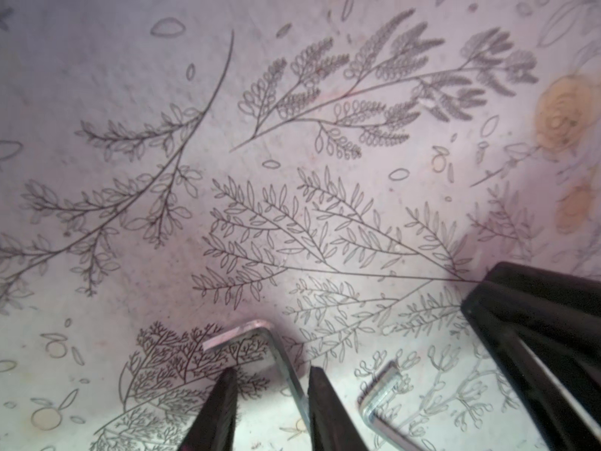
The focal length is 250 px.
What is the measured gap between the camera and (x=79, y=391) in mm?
77

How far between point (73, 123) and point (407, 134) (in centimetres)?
10.5

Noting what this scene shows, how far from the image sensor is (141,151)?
71mm

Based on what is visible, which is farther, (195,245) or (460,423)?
(460,423)

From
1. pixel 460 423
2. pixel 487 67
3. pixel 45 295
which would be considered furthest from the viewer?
pixel 460 423

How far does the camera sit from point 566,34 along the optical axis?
0.106 meters

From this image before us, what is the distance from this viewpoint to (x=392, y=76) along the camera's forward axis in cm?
8.9

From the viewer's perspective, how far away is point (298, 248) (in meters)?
0.090

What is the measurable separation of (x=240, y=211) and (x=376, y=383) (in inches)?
3.59

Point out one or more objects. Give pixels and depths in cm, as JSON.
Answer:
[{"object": "hex key", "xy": [236, 335], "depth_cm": 8.9}]

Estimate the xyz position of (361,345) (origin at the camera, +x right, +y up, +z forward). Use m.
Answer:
(0.025, -0.047, 0.106)

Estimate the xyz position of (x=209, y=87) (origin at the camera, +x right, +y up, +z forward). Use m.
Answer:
(-0.028, 0.038, 0.074)

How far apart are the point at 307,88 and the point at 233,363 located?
9.4 centimetres

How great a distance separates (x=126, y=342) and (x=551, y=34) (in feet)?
0.595

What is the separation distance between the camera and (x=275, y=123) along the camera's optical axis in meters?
0.081

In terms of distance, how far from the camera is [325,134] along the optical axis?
3.39 inches

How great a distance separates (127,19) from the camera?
0.214ft

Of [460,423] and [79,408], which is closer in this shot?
[79,408]
